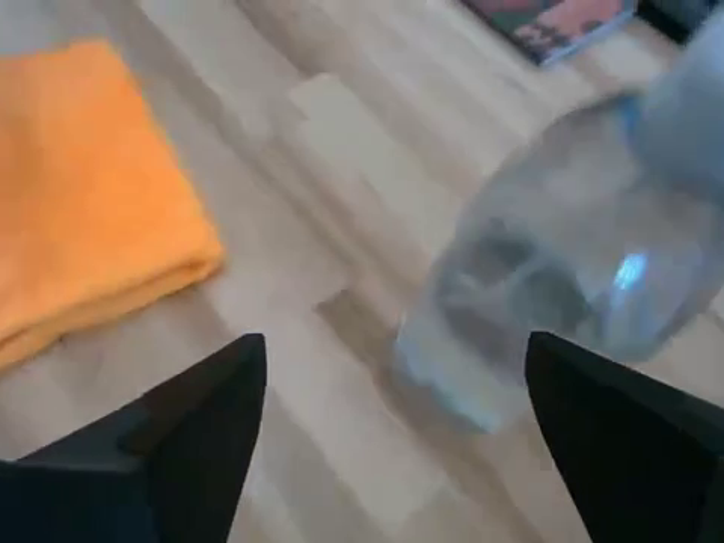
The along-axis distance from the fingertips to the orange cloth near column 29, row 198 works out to 8in.
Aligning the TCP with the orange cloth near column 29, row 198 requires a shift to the left.
